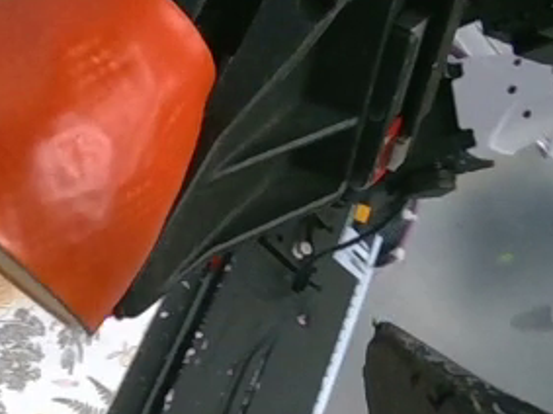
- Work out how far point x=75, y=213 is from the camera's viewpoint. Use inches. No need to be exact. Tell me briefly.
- The estimated depth of point x=75, y=213 from the camera is 6 inches.
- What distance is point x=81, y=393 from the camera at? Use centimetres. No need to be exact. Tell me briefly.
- In this image, the depth of point x=81, y=393 is roughly 51 centimetres.
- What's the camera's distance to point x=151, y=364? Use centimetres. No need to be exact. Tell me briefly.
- Point x=151, y=364 is at a depth of 55 centimetres.
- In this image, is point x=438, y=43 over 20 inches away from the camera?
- No
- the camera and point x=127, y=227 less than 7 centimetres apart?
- No
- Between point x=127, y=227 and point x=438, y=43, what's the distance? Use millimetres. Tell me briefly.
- The real-world distance between point x=127, y=227 and point x=438, y=43 is approximately 102 millimetres.
